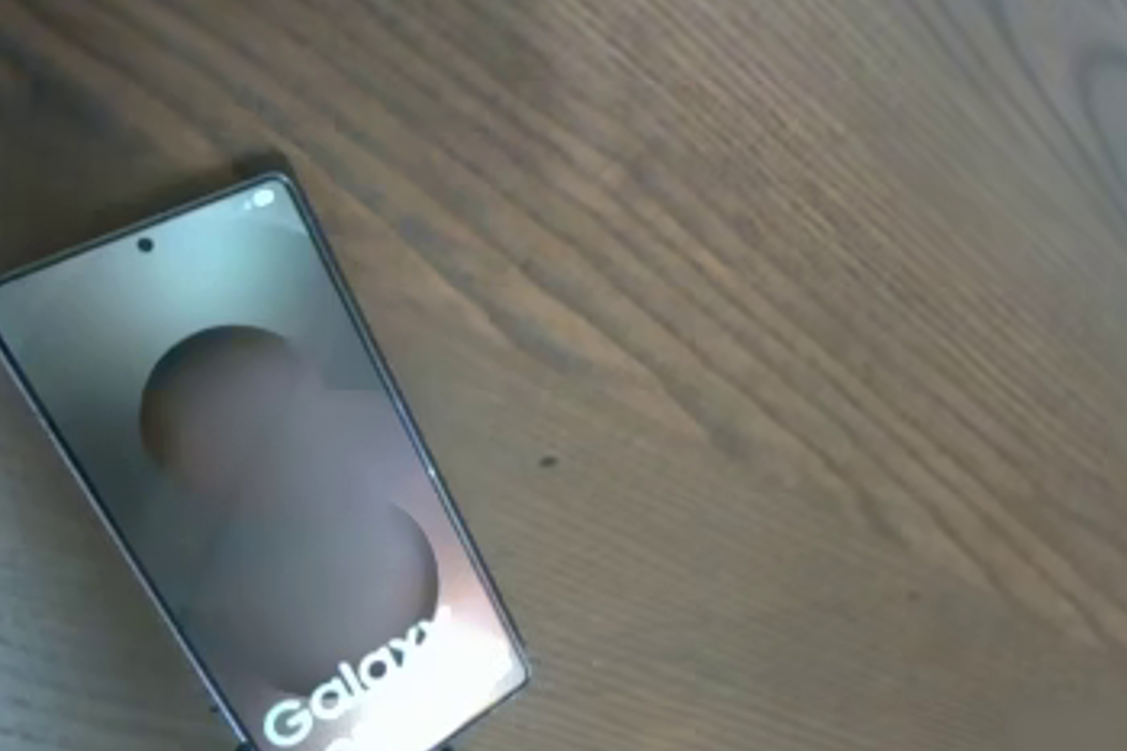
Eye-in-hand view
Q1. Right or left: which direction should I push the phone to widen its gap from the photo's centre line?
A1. left

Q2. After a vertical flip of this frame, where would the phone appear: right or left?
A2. left

